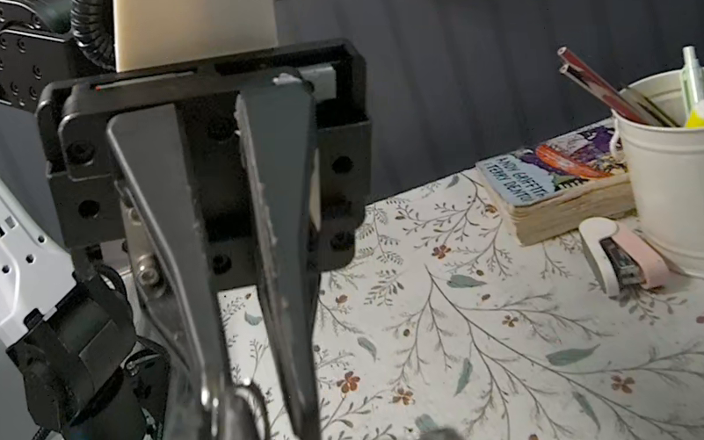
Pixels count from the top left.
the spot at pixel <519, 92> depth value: 0.782 meters
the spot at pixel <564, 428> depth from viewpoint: 0.441 meters
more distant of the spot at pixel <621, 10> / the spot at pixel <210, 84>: the spot at pixel <621, 10>
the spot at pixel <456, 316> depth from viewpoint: 0.543 meters
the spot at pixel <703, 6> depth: 0.784 meters
